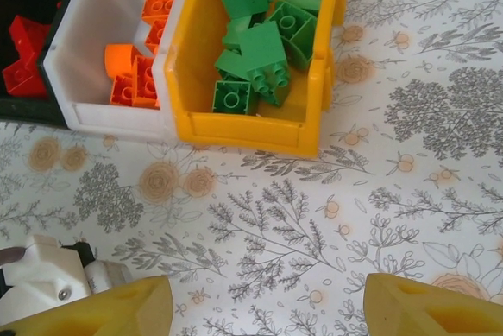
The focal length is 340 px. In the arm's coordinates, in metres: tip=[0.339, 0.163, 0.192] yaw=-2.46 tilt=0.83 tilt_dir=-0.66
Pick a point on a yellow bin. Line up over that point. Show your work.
Yellow bin: pixel (244, 128)
Where the gripper would land: (323, 290)
Gap right in the image: about -0.049 m
Gap up in the image: about 0.121 m
Image right, in the arm's axes = (cos(yaw), sin(yaw)) = (cos(-2.46), sin(-2.46)) = (-0.777, -0.630)
Image up, in the arm's axes = (-sin(yaw), cos(yaw)) = (0.630, -0.777)
Move = gap right * image right + gap up * image up = -0.049 * (-0.777, -0.630) + 0.121 * (0.630, -0.777) = (0.114, -0.063) m
Goal = tip + move = (0.339, 0.163) + (0.114, -0.063) = (0.453, 0.100) m
Length of the move = sqrt(0.114^2 + (-0.063)^2) = 0.130 m
Lined up before moving (within 0.02 m)? 0.130 >= 0.02, so no
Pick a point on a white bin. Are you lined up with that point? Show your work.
White bin: pixel (97, 6)
Where the gripper would land: (323, 290)
Gap right in the image: about -0.191 m
Gap up in the image: about 0.260 m
Image right, in the arm's axes = (cos(yaw), sin(yaw)) = (cos(-2.46), sin(-2.46)) = (-0.777, -0.630)
Image up, in the arm's axes = (-sin(yaw), cos(yaw)) = (0.630, -0.777)
Move = gap right * image right + gap up * image up = -0.191 * (-0.777, -0.630) + 0.260 * (0.630, -0.777) = (0.312, -0.082) m
Goal = tip + move = (0.339, 0.163) + (0.312, -0.082) = (0.651, 0.081) m
Length of the move = sqrt(0.312^2 + (-0.082)^2) = 0.323 m
Lined up (within 0.02 m)? 0.323 >= 0.02, so no
